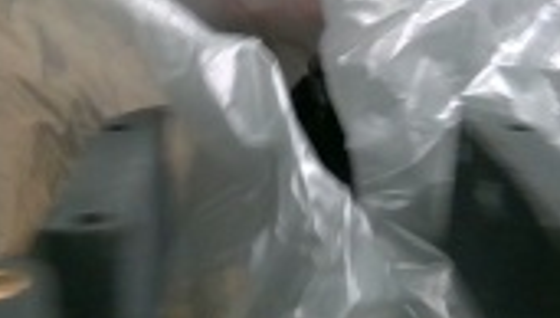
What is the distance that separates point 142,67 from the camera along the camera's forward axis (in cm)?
11.5

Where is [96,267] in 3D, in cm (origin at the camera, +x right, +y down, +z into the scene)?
(-2.0, 1.1, 7.5)

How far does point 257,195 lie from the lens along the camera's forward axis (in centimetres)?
11.2

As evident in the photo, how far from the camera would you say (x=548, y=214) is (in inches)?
3.10

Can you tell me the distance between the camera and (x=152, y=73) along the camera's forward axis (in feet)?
0.375

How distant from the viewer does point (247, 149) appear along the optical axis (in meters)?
0.109

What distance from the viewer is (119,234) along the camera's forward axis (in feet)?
0.246

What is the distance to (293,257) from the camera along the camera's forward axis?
4.37 inches

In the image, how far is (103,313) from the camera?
7.6 centimetres

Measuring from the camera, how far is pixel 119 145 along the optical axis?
0.093m
